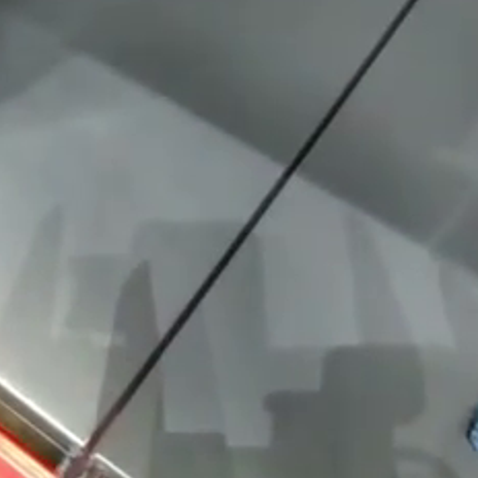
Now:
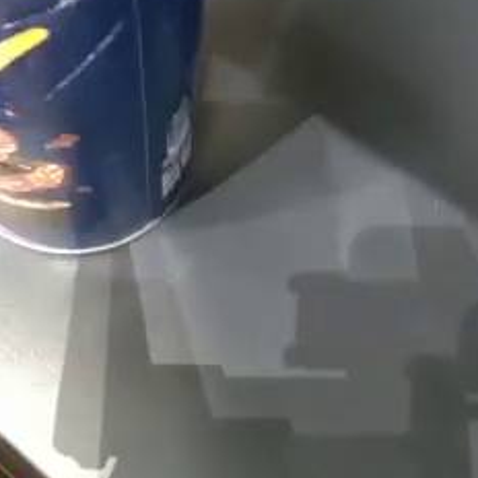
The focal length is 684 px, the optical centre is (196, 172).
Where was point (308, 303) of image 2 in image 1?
[93, 186]
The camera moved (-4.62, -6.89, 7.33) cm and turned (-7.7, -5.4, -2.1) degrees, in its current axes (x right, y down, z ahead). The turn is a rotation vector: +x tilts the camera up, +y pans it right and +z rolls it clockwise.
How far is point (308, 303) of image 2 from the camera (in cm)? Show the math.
Match in image 1: (93, 186)
Lens distortion: small
Corrected for the turn = (93, 186) rotated by (7.7, 5.4, 2.1) degrees = (159, 91)
Shift in y = 91 - 303 = -212 px
Pixels from centre = 91 - 172 = -81 px
Depth = (focal length * move down - pixels from centre * move ahead) / shift = (684 * (-6.89) - (-81) * 7.33) / (-212) = (-4712.76 - (-593.73)) / (-212) = -4119.03 / (-212) = 19.4 cm
